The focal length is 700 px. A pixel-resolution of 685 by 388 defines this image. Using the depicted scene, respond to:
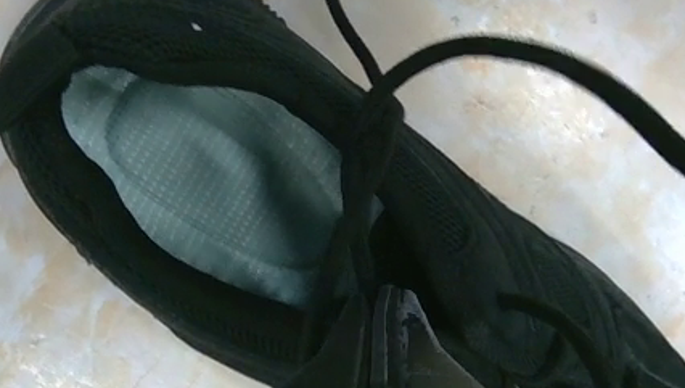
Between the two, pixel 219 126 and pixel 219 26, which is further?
pixel 219 126

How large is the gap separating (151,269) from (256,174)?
3.8cm

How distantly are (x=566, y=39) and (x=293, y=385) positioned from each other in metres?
0.209

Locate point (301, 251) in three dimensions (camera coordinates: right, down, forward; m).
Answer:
(-0.010, 0.015, 0.177)

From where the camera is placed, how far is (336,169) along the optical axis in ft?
0.561

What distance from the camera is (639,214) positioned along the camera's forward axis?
0.277m

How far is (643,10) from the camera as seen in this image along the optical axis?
0.264 meters

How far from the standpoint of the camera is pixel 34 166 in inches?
5.19

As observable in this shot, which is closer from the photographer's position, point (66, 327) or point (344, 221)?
point (344, 221)

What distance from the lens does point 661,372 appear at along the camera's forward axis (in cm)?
21.7

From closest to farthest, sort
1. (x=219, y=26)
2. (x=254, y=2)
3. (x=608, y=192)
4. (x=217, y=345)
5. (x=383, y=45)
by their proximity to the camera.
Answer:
1. (x=219, y=26)
2. (x=217, y=345)
3. (x=254, y=2)
4. (x=383, y=45)
5. (x=608, y=192)

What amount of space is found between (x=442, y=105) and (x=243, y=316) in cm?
12.5

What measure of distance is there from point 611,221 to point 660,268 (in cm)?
3.2

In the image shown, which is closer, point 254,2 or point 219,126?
point 219,126

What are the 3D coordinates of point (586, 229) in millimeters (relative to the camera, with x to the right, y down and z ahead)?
(98, 14, 273)

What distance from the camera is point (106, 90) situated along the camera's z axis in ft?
0.599

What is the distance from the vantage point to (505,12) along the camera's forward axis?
0.832 feet

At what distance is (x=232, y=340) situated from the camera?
0.164m

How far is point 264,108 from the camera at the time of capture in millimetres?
178

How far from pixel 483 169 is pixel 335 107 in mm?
120

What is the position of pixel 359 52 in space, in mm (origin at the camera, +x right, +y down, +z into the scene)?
(6, -49, 245)

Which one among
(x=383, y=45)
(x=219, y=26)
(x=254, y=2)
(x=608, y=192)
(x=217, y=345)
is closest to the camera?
(x=219, y=26)
